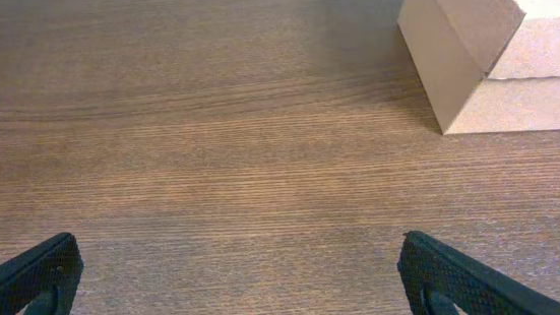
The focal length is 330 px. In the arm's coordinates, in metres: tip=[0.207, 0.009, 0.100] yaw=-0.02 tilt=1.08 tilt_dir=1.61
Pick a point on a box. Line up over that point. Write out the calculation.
Box: pixel (484, 20)
Where the gripper would land: (262, 308)
Offset right in the image ≈ 0.132 m
Offset up in the image ≈ 0.132 m
Image right, in the arm's axes = (cos(yaw), sin(yaw)) = (cos(-0.02), sin(-0.02)) = (1.000, -0.020)
Image up, in the arm's axes = (-sin(yaw), cos(yaw)) = (0.020, 1.000)
Move = offset right * image right + offset up * image up = 0.132 * (1.000, -0.020) + 0.132 * (0.020, 1.000) = (0.135, 0.129) m
Goal = tip + move = (0.207, 0.009) + (0.135, 0.129) = (0.342, 0.138) m
Length of the move = sqrt(0.135^2 + 0.129^2) = 0.187 m
Already lined up (within 0.02 m)? 0.187 >= 0.02, so no
